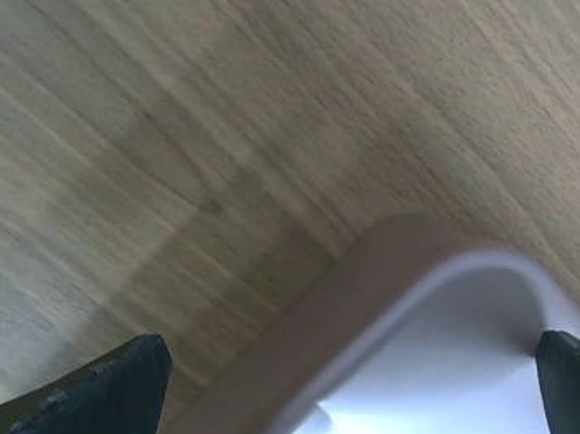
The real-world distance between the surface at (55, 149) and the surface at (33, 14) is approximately 0.034 m.
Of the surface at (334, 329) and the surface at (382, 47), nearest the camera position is the surface at (334, 329).
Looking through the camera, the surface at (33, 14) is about 0.174 m away.
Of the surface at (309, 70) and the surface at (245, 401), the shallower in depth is the surface at (245, 401).
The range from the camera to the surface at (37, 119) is 0.179 m.
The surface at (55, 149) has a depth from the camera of 0.181 m.
